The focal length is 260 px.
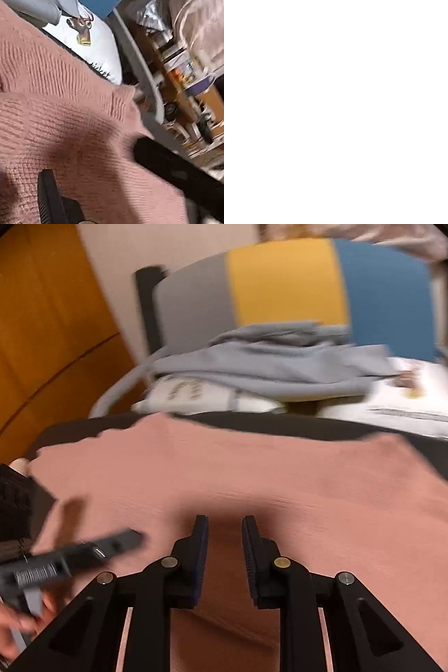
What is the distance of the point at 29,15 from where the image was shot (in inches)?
20.56

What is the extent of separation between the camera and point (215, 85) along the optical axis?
94.19 inches

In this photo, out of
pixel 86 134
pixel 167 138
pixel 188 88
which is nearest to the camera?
pixel 86 134

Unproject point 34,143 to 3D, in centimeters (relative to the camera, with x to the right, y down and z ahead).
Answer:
(-4.2, 1.7, 13.9)

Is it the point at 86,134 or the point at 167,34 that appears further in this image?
the point at 167,34

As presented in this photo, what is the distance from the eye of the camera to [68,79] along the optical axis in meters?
0.225

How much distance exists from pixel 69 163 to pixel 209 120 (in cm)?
197.8

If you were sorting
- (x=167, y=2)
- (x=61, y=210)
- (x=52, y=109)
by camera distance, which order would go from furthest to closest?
(x=167, y=2) > (x=52, y=109) > (x=61, y=210)

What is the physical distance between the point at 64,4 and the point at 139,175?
52.6cm

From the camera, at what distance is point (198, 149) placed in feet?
6.585

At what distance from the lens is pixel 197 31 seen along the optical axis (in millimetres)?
1507

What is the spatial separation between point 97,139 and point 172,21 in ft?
4.254

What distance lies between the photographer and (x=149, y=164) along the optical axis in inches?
6.90

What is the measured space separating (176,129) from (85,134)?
1396mm

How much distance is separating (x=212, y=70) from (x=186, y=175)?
175.2 cm

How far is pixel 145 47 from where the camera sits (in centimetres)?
135.7

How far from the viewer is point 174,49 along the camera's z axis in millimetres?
1380

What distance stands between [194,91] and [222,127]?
17.41 inches

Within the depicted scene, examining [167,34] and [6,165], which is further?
[167,34]

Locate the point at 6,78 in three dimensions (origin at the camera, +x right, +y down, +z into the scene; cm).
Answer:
(-6.4, -2.1, 15.2)

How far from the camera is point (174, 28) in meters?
1.361

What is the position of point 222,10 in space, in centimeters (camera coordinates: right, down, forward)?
(71.9, -58.0, 143.1)

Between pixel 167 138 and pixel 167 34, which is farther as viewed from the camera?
pixel 167 34
